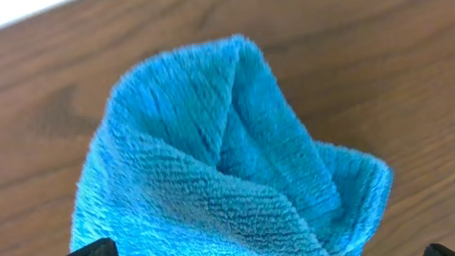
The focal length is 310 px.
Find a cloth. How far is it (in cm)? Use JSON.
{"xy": [230, 202], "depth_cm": 12.9}
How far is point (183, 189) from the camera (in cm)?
12.9
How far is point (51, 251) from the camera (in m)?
0.185
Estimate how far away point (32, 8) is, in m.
0.217
